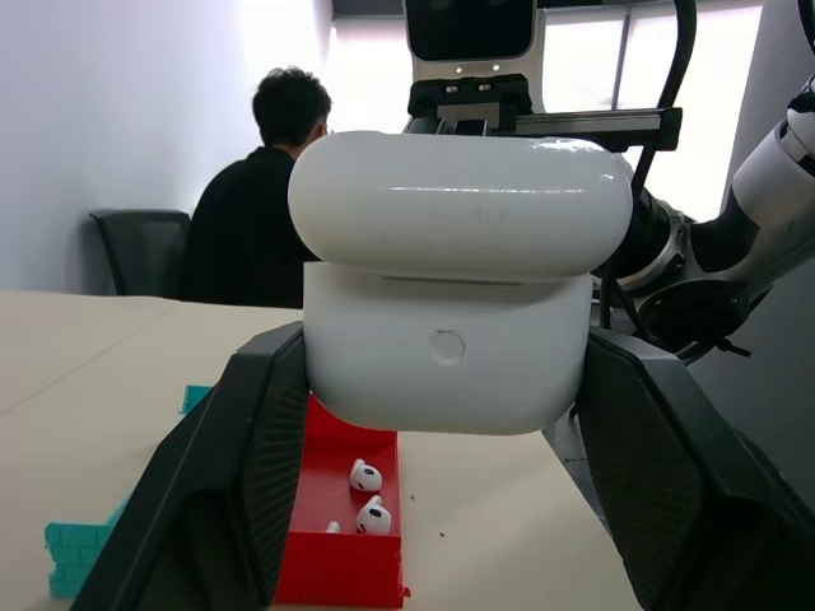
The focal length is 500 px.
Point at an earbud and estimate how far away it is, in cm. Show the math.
Position in the image: (366, 480)
Edge pixels: (350, 472), (381, 480)
Size in the image = √((381 − 350)² + (480 − 472)²) = 32 px
Actual size ≈ 1.7 cm
Depth = focal length × actual size ÷ size in the image = 500 × 1.7 ÷ 32 = 26.6 cm
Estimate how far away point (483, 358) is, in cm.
8.3
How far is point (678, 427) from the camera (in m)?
0.06
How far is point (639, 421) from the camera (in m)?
0.07
